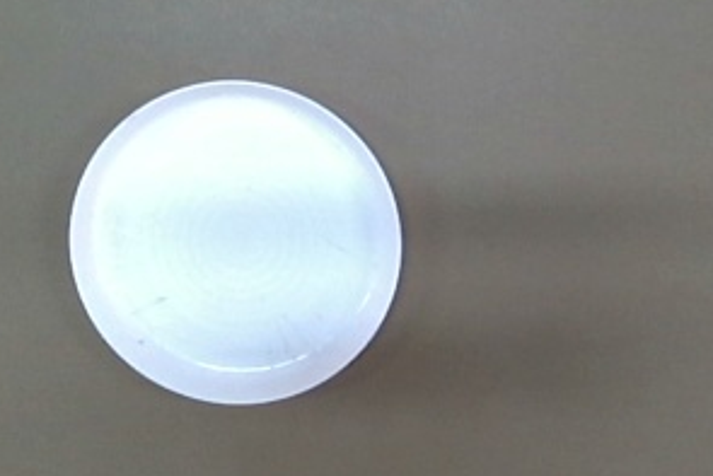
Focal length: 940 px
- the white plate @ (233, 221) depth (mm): 538
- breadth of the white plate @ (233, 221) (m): 0.184
